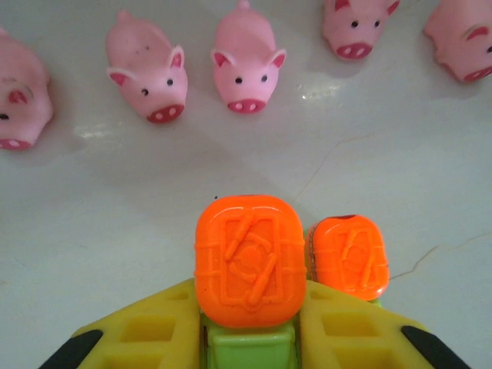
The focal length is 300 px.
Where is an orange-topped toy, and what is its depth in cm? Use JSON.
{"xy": [250, 272], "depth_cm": 6.5}
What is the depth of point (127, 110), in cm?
14.7
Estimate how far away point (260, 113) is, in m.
0.151
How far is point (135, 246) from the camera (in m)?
0.131
